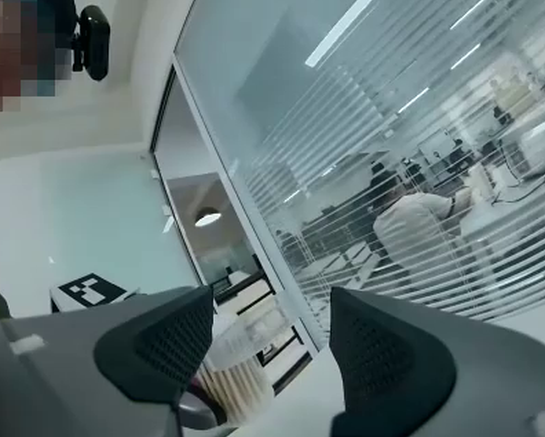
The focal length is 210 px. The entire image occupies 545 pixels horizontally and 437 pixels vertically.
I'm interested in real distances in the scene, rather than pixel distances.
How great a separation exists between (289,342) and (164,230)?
5.399 ft

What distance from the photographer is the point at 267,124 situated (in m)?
0.60

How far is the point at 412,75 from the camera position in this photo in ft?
1.00

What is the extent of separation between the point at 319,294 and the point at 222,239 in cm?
324.3

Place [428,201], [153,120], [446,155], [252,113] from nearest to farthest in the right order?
1. [446,155]
2. [428,201]
3. [252,113]
4. [153,120]

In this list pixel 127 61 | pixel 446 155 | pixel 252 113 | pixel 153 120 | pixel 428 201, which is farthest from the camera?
pixel 127 61

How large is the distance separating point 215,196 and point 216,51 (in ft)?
9.98

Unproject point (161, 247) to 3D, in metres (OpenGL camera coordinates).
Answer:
(-0.774, -0.217, -1.374)

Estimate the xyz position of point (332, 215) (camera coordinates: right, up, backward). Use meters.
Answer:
(0.160, 0.006, -0.547)

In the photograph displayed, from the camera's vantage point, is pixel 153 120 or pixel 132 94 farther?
pixel 132 94

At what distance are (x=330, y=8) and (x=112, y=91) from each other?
223.8cm

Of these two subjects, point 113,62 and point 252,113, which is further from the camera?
point 113,62

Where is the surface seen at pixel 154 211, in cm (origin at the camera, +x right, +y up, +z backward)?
(-86.7, 3.4, -142.3)

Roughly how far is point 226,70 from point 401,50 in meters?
0.61

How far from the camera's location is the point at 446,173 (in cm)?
32.8

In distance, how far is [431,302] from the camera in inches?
15.87

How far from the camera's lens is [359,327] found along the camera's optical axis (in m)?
0.07

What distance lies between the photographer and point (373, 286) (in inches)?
20.15

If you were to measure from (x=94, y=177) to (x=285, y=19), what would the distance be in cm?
160.2

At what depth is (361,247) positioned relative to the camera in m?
0.51

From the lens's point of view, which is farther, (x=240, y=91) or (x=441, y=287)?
(x=240, y=91)

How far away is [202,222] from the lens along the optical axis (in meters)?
3.61

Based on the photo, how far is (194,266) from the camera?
1.45 m
